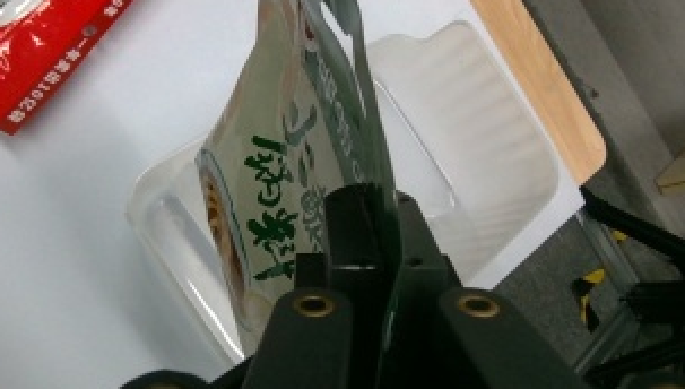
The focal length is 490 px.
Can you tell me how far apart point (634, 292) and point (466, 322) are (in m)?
1.473

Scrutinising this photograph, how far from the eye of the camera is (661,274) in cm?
138.8

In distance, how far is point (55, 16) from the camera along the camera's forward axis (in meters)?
0.284

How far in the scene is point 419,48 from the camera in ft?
1.109

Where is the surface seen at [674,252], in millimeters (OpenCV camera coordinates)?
(777, 135, 1176)

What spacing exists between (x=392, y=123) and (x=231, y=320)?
187mm

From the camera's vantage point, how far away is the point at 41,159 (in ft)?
0.890

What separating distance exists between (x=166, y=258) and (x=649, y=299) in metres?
1.340

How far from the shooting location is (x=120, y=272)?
0.277 meters

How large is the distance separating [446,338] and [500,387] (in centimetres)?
1.3

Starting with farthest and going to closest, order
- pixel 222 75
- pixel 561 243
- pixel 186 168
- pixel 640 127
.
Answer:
pixel 640 127
pixel 561 243
pixel 222 75
pixel 186 168

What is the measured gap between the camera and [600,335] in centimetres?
126.3

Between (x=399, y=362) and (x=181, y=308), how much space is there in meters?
0.237

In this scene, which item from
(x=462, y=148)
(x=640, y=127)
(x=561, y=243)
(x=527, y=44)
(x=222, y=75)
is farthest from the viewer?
(x=640, y=127)

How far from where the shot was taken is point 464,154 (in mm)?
366

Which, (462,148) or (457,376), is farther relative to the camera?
(462,148)

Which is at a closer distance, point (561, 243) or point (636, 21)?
point (561, 243)

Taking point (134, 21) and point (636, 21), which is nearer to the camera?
point (134, 21)

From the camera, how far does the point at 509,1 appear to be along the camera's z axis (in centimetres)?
49.5

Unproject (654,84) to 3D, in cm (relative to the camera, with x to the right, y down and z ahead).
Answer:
(97.4, -34.3, 156.7)

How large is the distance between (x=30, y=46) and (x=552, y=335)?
48.98 inches

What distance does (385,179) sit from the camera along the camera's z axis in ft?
0.302

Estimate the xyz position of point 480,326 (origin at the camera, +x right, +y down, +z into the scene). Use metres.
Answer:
(0.018, 0.018, 0.067)
